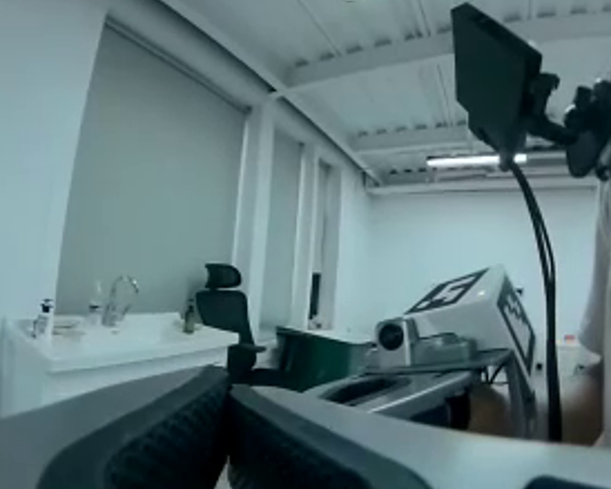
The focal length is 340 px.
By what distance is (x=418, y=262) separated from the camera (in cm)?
526.8

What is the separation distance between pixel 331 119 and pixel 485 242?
9.637 feet

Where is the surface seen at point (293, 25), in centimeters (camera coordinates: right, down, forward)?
(-3.0, -165.7, 229.8)

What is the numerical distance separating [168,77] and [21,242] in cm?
156.0

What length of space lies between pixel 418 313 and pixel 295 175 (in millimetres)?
3619

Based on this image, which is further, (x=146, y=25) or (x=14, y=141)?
(x=146, y=25)

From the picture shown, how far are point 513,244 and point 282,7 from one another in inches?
175.40

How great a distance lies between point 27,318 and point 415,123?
4.260 meters

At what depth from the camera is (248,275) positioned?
2.790 meters

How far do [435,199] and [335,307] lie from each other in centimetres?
236.8

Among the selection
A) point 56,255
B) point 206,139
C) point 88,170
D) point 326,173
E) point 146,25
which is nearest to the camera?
point 56,255

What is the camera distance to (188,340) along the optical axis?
146.7 cm

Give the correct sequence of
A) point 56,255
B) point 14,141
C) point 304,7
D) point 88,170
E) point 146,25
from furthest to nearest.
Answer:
point 304,7 > point 146,25 > point 88,170 > point 56,255 > point 14,141

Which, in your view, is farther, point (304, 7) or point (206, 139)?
point (206, 139)

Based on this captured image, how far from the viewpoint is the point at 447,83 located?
120.14 inches

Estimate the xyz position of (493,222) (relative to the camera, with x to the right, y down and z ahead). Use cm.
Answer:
(279.9, -30.2, 490.0)

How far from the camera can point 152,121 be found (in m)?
1.969

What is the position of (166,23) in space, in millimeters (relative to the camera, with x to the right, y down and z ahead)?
(-853, -1463, 1815)

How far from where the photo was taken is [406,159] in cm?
501.4

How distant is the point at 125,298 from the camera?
5.120ft

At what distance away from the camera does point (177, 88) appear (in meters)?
2.170

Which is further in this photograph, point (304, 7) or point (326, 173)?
point (326, 173)

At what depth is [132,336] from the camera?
151.1 centimetres
